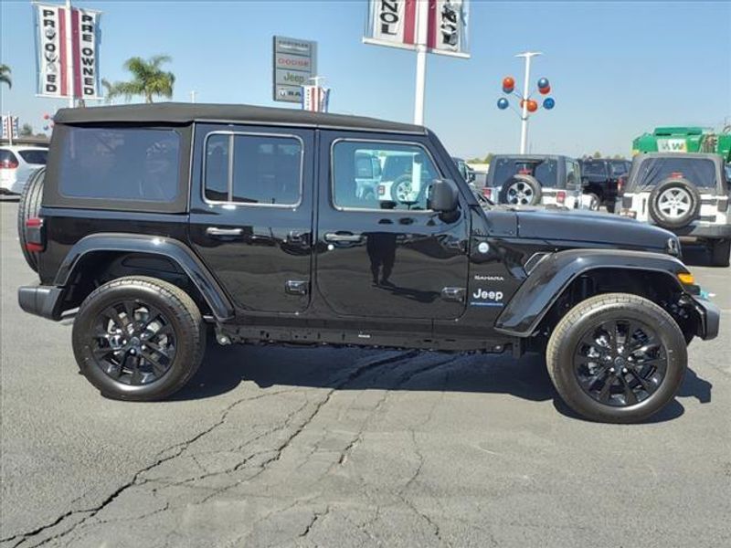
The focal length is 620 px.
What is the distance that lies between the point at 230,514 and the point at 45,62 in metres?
14.1

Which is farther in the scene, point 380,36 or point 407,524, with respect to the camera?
point 380,36

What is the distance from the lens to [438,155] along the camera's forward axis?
13.9ft

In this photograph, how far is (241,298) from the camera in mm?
4367

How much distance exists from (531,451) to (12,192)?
2231 centimetres

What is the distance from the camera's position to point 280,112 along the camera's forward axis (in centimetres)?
429

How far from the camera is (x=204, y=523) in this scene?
2.93m

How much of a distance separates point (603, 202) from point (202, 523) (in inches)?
738

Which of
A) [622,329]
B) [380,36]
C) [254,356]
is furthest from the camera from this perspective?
[380,36]

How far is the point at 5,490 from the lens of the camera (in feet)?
10.5

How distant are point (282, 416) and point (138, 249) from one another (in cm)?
150

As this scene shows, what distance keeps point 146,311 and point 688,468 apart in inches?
141

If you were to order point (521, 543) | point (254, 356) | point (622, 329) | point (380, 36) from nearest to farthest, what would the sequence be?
point (521, 543)
point (622, 329)
point (254, 356)
point (380, 36)

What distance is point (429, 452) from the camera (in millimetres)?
3693

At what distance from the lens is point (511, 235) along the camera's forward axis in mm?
4191

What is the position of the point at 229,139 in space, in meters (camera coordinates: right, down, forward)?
(-0.93, -0.92, 4.27)

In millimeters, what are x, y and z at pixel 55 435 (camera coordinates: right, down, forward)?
(-1917, 997, 3861)

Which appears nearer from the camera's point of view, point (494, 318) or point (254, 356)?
point (494, 318)

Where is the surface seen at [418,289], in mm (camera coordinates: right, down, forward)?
(358, 103, 4262)

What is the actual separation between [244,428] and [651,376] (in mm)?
2691

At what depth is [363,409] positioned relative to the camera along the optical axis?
4.35 m

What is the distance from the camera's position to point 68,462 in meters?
3.51

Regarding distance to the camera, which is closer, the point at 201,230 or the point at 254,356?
the point at 201,230
